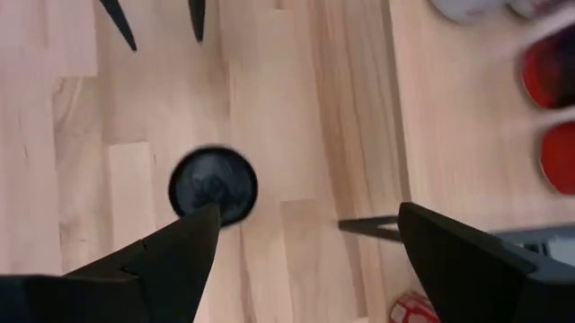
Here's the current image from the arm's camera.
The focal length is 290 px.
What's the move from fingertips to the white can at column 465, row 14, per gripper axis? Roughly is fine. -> Right 130 millimeters; up 85 millimeters; forward 159 millimeters
